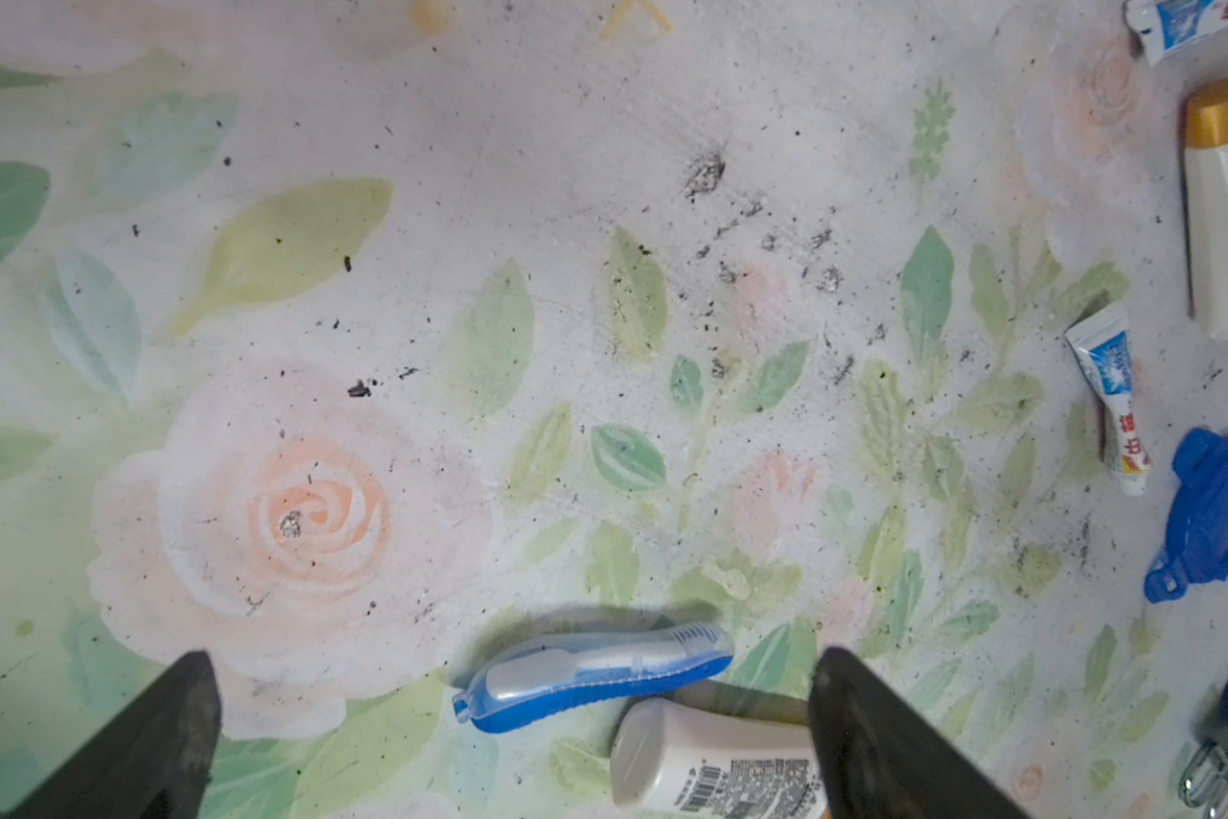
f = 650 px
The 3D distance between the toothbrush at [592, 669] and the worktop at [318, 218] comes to 16.7cm.
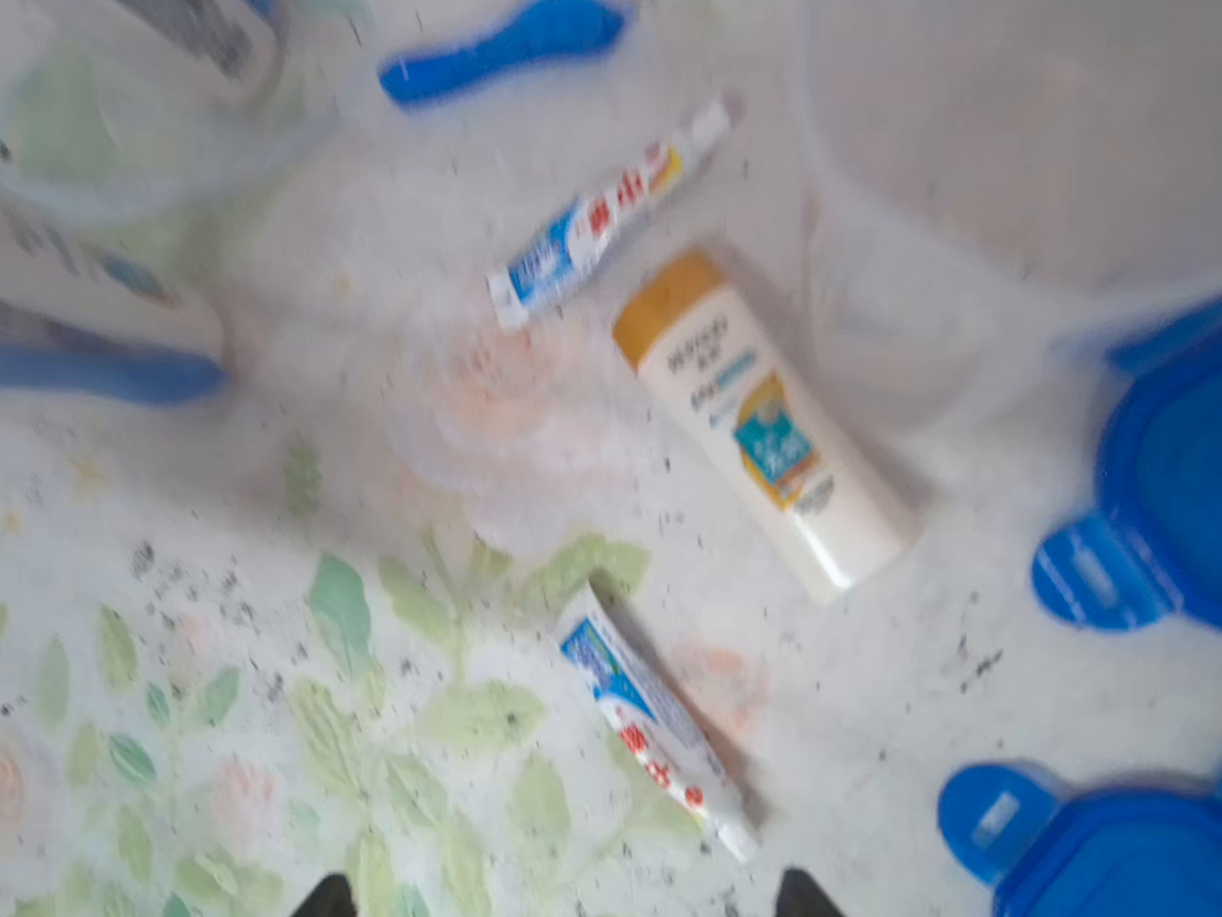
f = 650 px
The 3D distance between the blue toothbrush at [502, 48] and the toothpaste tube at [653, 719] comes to 25.2cm.
